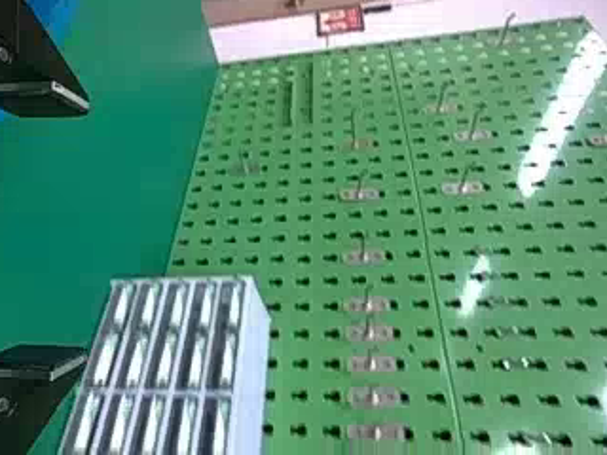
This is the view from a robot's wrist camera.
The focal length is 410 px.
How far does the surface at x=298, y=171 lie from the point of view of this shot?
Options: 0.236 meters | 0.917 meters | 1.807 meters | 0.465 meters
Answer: 0.917 meters
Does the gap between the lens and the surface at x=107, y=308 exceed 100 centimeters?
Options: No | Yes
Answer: No
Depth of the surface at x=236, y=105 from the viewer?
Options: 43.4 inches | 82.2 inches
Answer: 43.4 inches
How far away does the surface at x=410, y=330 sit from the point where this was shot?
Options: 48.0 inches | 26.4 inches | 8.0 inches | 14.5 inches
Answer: 26.4 inches
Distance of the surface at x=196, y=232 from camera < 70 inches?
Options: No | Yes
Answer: Yes
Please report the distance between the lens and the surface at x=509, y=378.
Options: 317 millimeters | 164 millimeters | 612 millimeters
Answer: 612 millimeters
